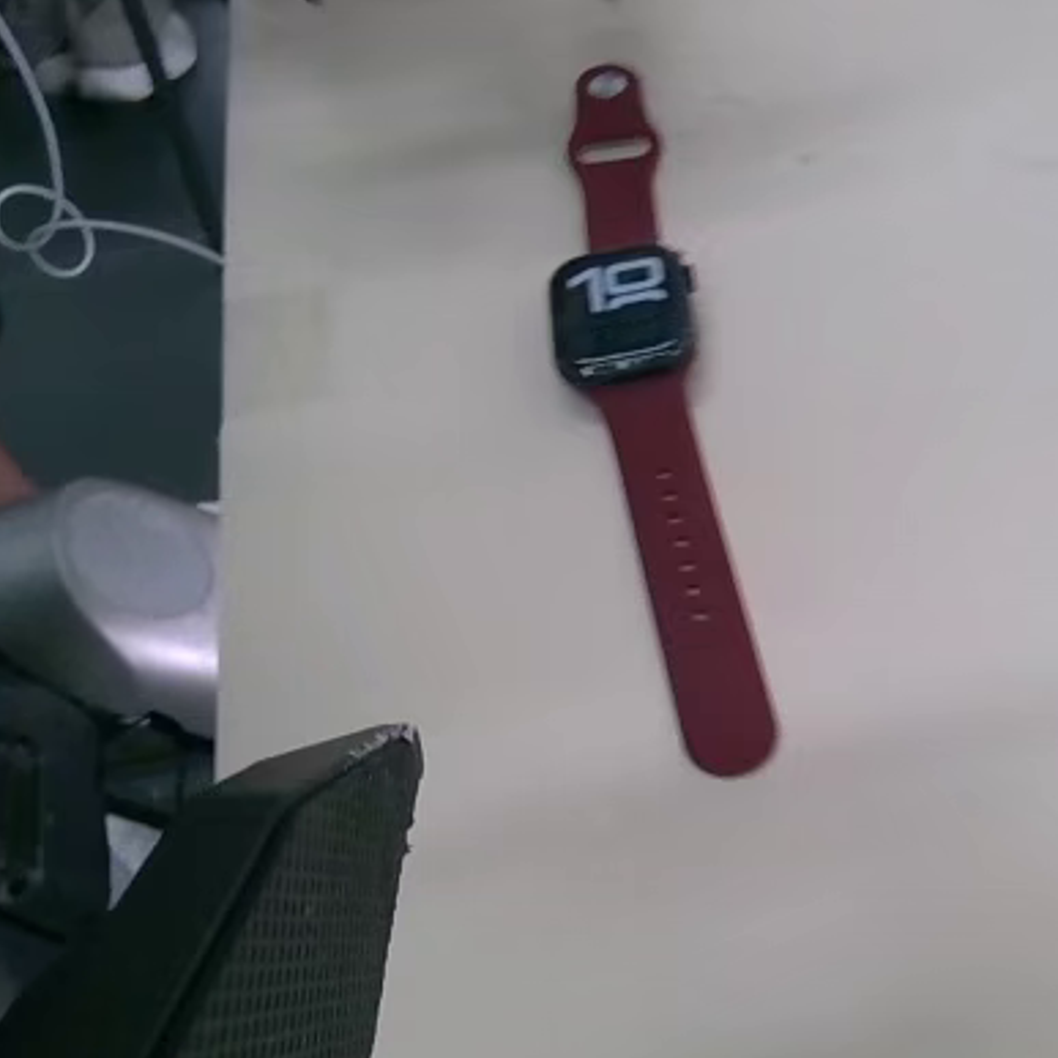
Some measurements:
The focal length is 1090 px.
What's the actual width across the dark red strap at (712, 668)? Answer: 0.7 in.
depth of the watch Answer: 10.3 in.
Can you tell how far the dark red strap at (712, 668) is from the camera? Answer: 8.8 in.
